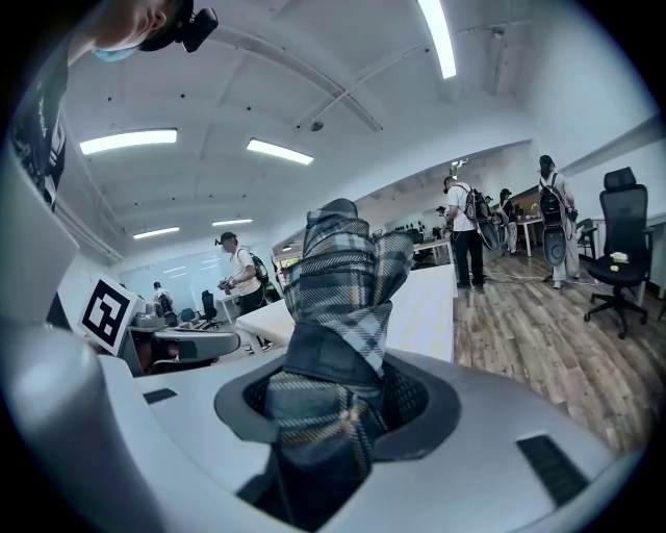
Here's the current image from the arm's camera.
Input: Who's closer to the camera, the point at (250, 210) or the point at (382, 179)? Use a full sentence.
Output: Between the point at (250, 210) and the point at (382, 179), the one closer to the camera is the point at (382, 179).
Input: If I'm looking through this camera, how far away is the point at (381, 186)? [m] A rough figure will do. Use a full sentence.
Output: Relative to the camera, the point at (381, 186) sits at a depth of 3.4 m.
Input: How far from the point at (381, 186) is the point at (398, 333)? [m] A rough figure will do. Use a full sentence.
Output: The distance from the point at (398, 333) to the point at (381, 186) is 3.8 m.
Input: i need the depth for the point at (212, 206)
[m] A rough figure will do. Use a full sentence.
Output: The distance from the camera to the point at (212, 206) is 4.5 m.
Input: Need depth of the point at (341, 170) from the camera. [m] A rough figure will do. Use a full sentence.
Output: The estimated depth of the point at (341, 170) from the camera is 3.9 m.
Input: Quick one: depth of the point at (398, 333)? [m] A rough figure will do. Use a full sentence.
Output: The range from the camera to the point at (398, 333) is 0.4 m.
Input: Is the point at (284, 170) nearer than 2.4 m to the camera or not? Return a boolean.
Output: false
